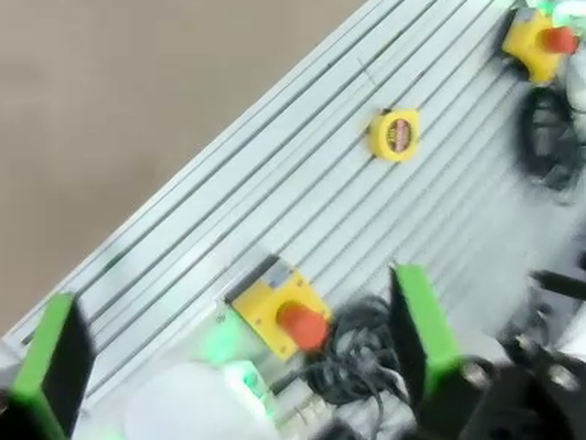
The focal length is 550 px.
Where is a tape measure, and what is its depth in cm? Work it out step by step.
Position in the image: (391, 128)
Opposite edges: (393, 110), (393, 160)
Size in the image = 160 − 110 = 50 px
Physical size ≈ 5.7 cm
Distance = focal length × physical size ÷ size in the image = 550 × 5.7 ÷ 50 = 62.7 cm
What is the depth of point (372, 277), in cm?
65.5
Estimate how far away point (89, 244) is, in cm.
37.3
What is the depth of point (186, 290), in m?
0.557
